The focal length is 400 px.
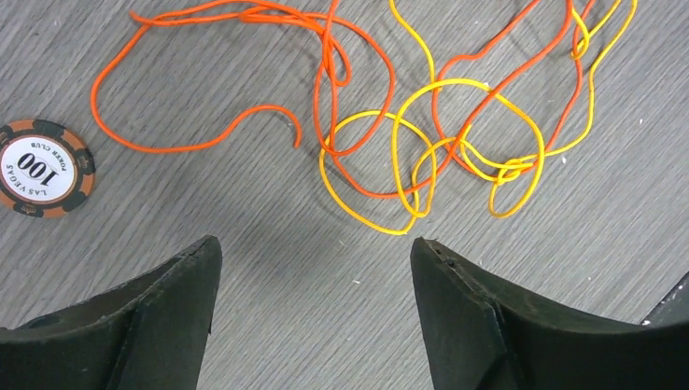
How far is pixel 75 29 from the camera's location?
0.490ft

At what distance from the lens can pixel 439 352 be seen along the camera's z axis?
0.117m

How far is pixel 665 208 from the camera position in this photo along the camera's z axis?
244mm

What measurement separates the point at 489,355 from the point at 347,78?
124 mm

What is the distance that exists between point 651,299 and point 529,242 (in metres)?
0.105

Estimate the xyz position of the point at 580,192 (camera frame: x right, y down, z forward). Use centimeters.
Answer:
(13.0, -0.1, 22.6)

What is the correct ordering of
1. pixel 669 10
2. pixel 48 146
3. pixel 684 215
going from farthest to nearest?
pixel 684 215 > pixel 669 10 > pixel 48 146

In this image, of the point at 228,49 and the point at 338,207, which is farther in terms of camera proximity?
the point at 338,207

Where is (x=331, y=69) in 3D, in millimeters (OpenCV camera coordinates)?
(-5, -48, 155)

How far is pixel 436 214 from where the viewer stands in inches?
8.16

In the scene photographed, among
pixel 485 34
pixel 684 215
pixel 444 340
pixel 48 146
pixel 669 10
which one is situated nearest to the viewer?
pixel 444 340

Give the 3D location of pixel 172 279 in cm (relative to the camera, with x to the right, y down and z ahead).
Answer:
(-4.3, 2.1, 9.8)

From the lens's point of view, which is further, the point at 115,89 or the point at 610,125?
the point at 610,125

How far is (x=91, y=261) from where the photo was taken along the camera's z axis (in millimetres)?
172

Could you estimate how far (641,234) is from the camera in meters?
0.245

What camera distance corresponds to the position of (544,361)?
2.51 inches

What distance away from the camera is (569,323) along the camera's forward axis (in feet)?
0.229

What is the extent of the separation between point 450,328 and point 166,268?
0.253 ft

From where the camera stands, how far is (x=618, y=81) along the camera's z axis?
0.702 feet

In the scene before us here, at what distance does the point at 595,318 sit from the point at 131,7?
17.8cm

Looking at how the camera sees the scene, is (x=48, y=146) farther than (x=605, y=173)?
No

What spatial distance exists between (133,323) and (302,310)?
0.434ft
